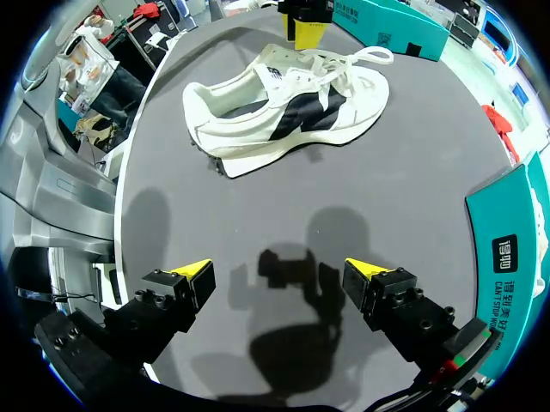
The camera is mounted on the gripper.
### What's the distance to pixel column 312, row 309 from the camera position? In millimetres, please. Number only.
180

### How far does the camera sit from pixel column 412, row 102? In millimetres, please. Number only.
239

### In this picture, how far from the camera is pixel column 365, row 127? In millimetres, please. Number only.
213

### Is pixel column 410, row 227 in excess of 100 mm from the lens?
Yes

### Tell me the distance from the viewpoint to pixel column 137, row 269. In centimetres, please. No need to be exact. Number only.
23

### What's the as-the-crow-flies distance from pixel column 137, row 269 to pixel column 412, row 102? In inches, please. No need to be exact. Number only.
23

